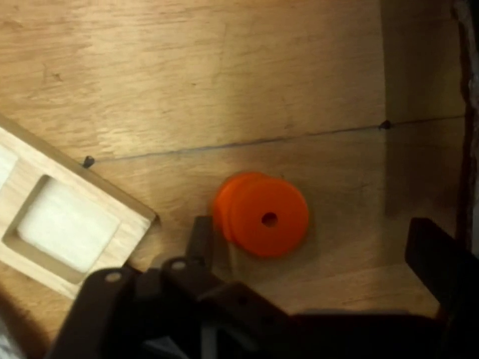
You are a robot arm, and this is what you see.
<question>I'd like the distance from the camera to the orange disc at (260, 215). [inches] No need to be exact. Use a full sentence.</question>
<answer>Looking through the camera, the orange disc at (260, 215) is about 6 inches away.</answer>
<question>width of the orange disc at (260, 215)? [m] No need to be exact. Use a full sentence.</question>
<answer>From the image, the width of the orange disc at (260, 215) is estimated at 0.04 metres.</answer>
